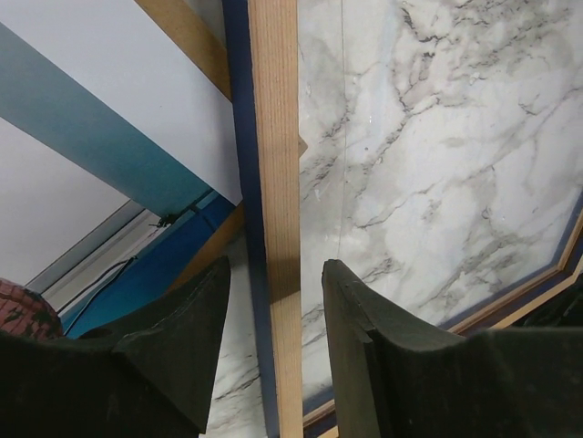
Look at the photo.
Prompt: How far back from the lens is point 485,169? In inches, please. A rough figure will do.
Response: I'd estimate 9 inches.

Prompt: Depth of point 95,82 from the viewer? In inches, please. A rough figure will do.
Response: Looks like 4 inches.

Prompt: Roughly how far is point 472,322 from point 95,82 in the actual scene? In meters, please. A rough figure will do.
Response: About 0.32 meters, straight-line.

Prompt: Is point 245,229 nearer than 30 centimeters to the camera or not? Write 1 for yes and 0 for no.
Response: 1

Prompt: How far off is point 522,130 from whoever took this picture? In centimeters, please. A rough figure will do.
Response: Depth: 22 centimeters.

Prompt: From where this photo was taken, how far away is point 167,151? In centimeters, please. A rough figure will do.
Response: Maybe 12 centimeters.

